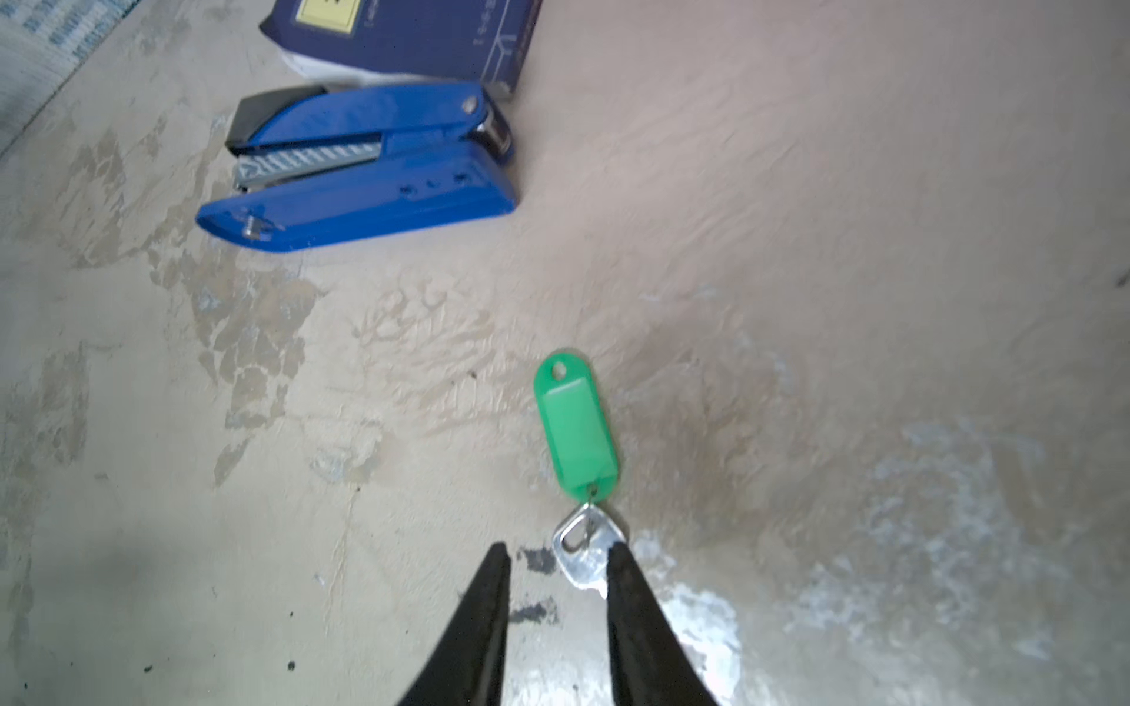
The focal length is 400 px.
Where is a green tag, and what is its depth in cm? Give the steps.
Position in the image: (578, 437)
Edges: (546, 435), (604, 419)
Size in the image = √((604 − 546)² + (435 − 419)²) = 60 px
Real size ≈ 2.1 cm
Depth = focal length × real size ÷ size in the image = 400 × 2.1 ÷ 60 = 14.0 cm
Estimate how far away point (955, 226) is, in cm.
10.5
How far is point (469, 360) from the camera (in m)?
0.158
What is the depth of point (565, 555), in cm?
13.7
